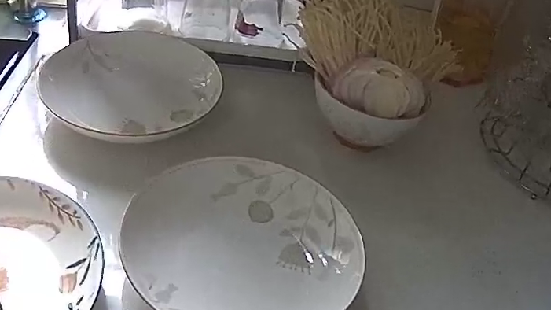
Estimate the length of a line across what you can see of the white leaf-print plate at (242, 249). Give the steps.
Actual span ≈ 18.7 cm
Opposite edges: (125, 210), (358, 291)
Span in pixels = √((358 - 125)² + (291 - 210)²) = 247 px
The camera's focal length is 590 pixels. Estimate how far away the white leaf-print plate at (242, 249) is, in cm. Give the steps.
Distance from the camera = focal length × actual span / span in pixels = 590 × 18.7 / 247 = 44.7 cm
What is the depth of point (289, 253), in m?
0.476
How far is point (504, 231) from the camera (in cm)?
54.7
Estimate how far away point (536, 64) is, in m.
0.549
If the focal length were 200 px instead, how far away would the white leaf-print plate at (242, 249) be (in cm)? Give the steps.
Distance from the camera = focal length × actual span / span in pixels = 200 × 18.7 / 247 = 15.1 cm
